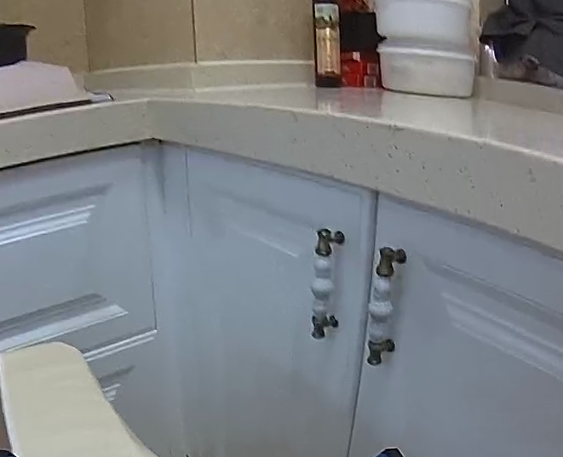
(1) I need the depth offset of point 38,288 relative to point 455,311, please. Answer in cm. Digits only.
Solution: 25
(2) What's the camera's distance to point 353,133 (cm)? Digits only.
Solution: 45
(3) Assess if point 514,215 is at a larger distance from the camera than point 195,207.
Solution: no
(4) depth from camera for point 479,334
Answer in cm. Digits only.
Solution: 42
